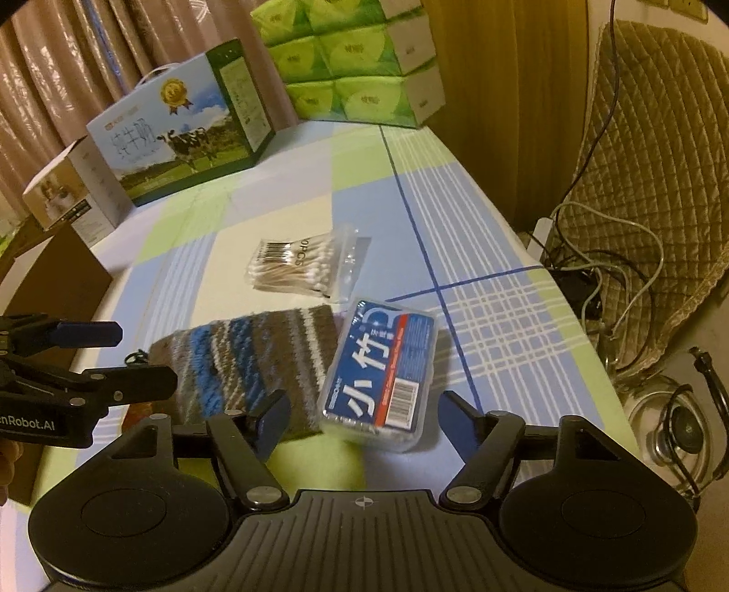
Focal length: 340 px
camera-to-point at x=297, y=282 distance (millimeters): 270
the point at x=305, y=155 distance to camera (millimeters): 442
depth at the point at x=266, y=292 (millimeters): 289
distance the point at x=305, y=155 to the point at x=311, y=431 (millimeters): 387
